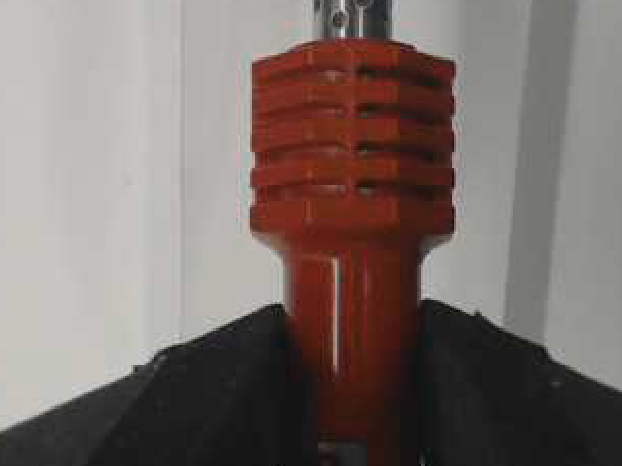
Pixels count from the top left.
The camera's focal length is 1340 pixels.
closer to viewer the soldering iron at (350, 198) vs the spot at pixel (586, 181) ... soldering iron at (350, 198)
depth of the spot at pixel (378, 247) (centimetres) ... 14.7
the spot at pixel (165, 222) range from camera (centimetres) ... 24.5
less depth (the spot at pixel (419, 154) vs the spot at pixel (557, 419)) ... spot at pixel (557, 419)
3D distance between the soldering iron at (350, 198) and the spot at pixel (586, 181) (centimetres) ... 12.0
